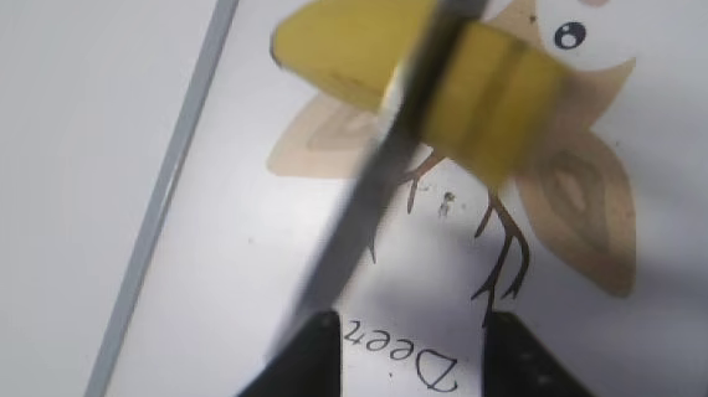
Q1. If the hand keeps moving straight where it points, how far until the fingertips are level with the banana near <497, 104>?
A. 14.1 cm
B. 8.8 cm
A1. B

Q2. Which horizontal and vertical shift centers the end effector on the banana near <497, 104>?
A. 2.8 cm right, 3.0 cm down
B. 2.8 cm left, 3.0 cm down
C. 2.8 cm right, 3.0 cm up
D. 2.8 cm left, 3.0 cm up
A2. C

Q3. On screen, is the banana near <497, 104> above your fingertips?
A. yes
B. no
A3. A

